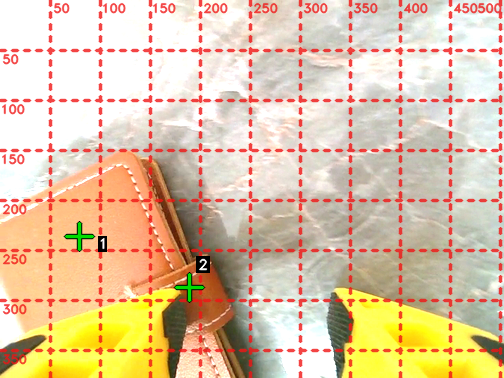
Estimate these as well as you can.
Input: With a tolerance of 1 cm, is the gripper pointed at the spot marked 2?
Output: No
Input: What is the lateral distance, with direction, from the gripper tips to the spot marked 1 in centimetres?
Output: 6.1 cm to the left
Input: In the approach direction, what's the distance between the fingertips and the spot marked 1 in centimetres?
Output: ~1.8 cm
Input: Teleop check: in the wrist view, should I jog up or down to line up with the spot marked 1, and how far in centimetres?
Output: 1.1 cm up
